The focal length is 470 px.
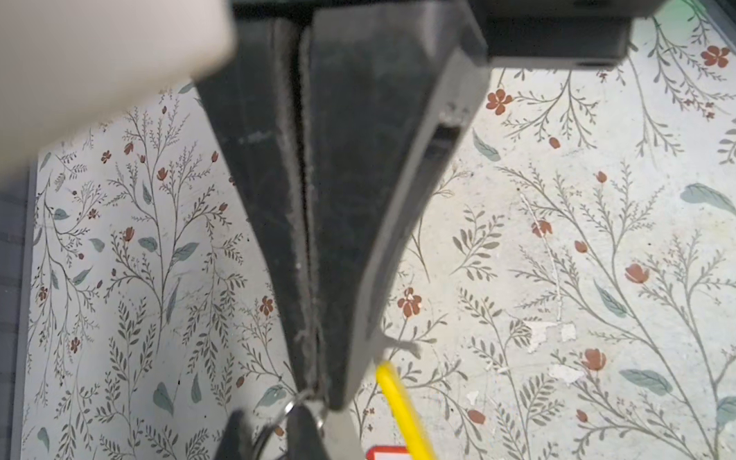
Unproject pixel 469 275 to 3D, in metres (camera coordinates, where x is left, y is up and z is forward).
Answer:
(-0.069, -0.029, 0.372)

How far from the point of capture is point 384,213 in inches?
3.14

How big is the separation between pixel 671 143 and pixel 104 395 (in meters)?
0.520

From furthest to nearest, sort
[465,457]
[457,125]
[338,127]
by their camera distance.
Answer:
[465,457] > [457,125] > [338,127]

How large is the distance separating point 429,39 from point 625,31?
5.5 cm

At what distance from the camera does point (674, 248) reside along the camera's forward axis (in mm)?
339

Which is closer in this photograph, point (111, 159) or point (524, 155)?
point (524, 155)

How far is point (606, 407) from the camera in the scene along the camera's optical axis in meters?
0.333

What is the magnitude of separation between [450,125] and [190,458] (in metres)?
0.405

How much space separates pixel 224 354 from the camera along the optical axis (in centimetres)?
42.2

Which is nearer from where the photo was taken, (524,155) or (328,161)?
(328,161)

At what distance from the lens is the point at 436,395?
1.188 feet

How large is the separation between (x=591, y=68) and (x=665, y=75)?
0.298 metres

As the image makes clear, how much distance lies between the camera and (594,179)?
361 mm

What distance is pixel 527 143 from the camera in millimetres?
379

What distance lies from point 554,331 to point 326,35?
0.319 m

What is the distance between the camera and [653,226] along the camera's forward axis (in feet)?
1.130

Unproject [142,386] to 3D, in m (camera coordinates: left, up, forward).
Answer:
(0.222, -0.144, 0.442)

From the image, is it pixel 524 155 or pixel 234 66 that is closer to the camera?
pixel 234 66

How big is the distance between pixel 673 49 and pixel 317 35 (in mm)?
374

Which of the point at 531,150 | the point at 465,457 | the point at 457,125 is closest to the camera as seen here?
the point at 457,125

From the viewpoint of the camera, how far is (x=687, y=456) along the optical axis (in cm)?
31.8

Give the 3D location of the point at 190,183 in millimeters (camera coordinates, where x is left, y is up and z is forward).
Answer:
(194, 47, 481)
